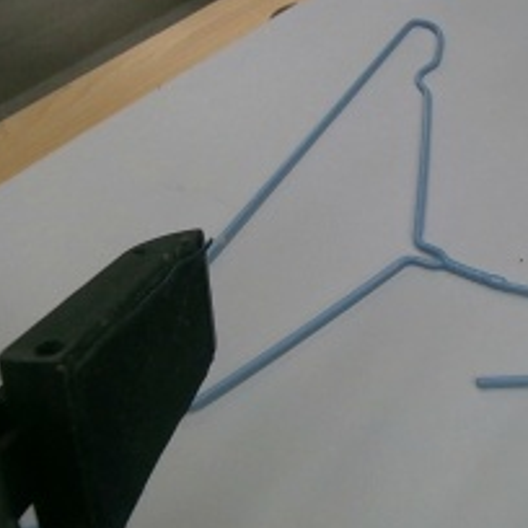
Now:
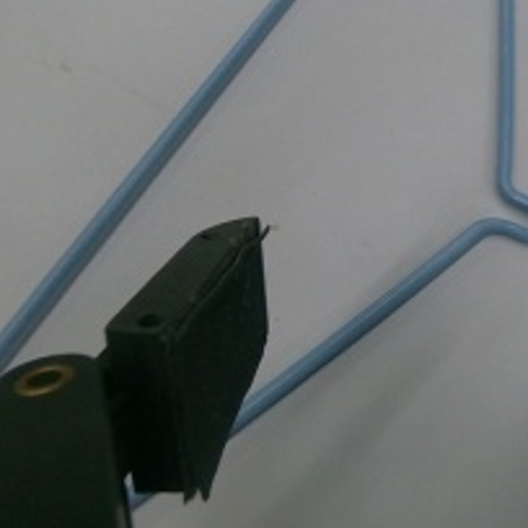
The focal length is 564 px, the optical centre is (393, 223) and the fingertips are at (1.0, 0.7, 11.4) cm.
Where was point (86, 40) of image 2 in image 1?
[192, 173]
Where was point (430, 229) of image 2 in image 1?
[375, 263]
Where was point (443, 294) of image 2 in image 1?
[379, 295]
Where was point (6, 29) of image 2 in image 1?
[146, 168]
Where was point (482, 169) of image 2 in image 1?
[406, 230]
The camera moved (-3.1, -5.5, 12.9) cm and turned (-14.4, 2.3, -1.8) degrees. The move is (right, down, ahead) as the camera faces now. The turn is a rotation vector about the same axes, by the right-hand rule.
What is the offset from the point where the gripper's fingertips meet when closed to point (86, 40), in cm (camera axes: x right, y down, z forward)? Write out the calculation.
Same point in image 1: (192, 173)
Lens distortion: small
Corrected for the turn = (192, 173) rotated by (14.4, -2.3, 1.8) degrees = (157, 14)
Parallax in x = 157 - 86 = 71 px
Pixels from centre = 157 - 393 = -236 px
Depth = (focal length * move right - pixels from centre * move ahead) / parallax = (564 * (-3.1) - (-236) * 12.9) / 71 = (-1748.4 - (-3044.4)) / 71 = 1296 / 71 = 18.3 cm
Right of the camera = (x - centre x) * depth / focal length = (86 - 393) * 18.3 / 564 = -10.0 cm
Down from the camera = (y - centre y) * depth / focal length = (40 - 223) * 18.3 / 564 = -5.9 cm
From the fingertips = (right, down, depth) - fingertips = (-10.0, -5.9, 18.3) - (1.0, 0.7, 11.4) = (-11.0, -6.6, 6.9) cm
Between the fingers? no
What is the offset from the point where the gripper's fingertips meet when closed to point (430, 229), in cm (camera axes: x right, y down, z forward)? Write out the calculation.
Same point in image 1: (375, 263)
Lens distortion: small
Corrected for the turn = (375, 263) rotated by (14.4, -2.3, 1.8) degrees = (353, 119)
Parallax in y = 119 - 229 = -110 px
Pixels from centre = 119 - 223 = -104 px
Depth = (focal length * move down - pixels from centre * move ahead) / parallax = (564 * (-5.5) - (-104) * 12.9) / (-110) = (-3102 - (-1341.6)) / (-110) = -1760.4 / (-110) = 16.0 cm
Right of the camera = (x - centre x) * depth / focal length = (430 - 393) * 16.0 / 564 = 1.0 cm
Down from the camera = (y - centre y) * depth / focal length = (229 - 223) * 16.0 / 564 = 0.2 cm
From the fingertips = (right, down, depth) - fingertips = (1.0, 0.2, 16.0) - (1.0, 0.7, 11.4) = (0.0, -0.5, 4.6) cm
Between the fingers? no
